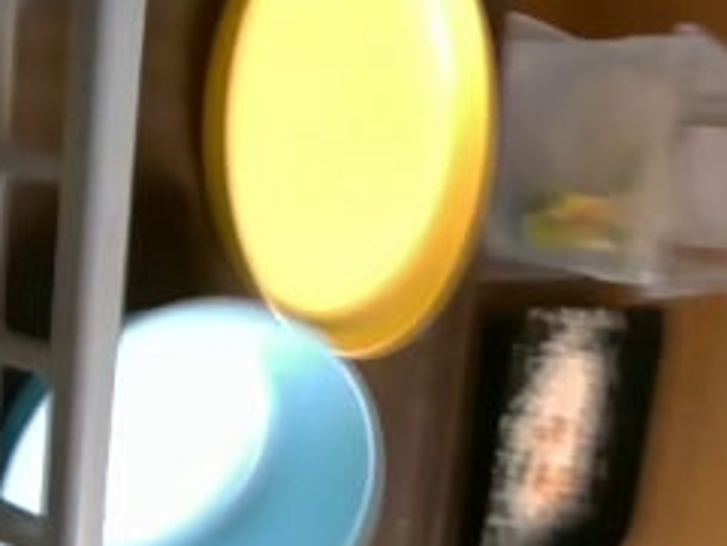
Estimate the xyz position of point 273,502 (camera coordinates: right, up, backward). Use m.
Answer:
(-0.035, -0.089, -0.375)

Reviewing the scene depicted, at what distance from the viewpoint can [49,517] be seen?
0.209 m

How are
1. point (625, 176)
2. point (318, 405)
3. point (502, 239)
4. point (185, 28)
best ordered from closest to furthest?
point (185, 28), point (318, 405), point (625, 176), point (502, 239)

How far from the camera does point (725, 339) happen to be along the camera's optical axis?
3.299ft

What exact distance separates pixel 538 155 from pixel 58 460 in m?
0.387

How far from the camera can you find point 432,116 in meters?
0.460

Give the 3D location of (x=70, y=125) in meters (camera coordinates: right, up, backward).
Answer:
(-0.058, 0.029, -0.202)

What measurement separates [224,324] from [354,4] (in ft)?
0.480

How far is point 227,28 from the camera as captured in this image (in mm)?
347

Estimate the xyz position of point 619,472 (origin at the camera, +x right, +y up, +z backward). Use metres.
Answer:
(0.196, -0.152, -0.729)

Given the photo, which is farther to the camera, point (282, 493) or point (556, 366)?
point (556, 366)

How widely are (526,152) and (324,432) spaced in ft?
0.780

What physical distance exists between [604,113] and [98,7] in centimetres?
34.8

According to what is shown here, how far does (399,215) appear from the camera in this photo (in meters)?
0.455

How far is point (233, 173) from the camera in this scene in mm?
347

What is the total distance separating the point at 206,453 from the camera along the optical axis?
14.54 inches

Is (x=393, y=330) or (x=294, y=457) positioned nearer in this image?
(x=294, y=457)

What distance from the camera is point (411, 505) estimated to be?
50.9 cm

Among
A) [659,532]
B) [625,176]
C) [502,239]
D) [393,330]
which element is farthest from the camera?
[659,532]

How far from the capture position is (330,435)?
1.231ft

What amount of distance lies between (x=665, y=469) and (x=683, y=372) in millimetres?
95

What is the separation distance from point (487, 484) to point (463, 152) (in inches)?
8.49

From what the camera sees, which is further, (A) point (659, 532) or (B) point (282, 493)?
(A) point (659, 532)
